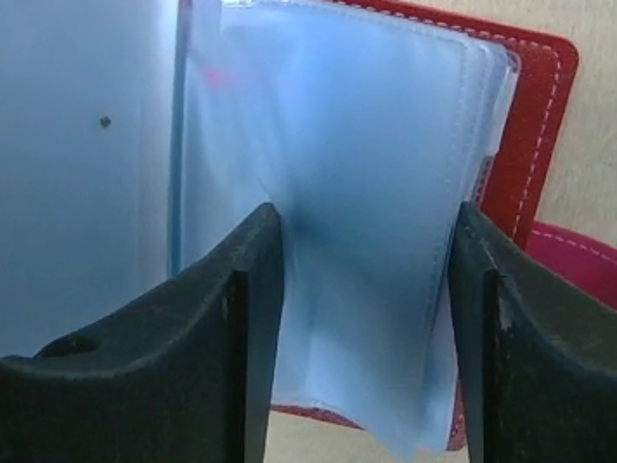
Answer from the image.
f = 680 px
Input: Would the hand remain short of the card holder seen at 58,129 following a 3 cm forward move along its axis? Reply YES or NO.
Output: NO
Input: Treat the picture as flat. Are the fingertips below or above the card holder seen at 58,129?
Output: In the picture, the fingertips are below the card holder seen at 58,129.
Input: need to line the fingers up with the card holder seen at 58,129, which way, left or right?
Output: The answer is left.
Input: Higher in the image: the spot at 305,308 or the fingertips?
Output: In the image, the fingertips appear higher than the spot at 305,308.
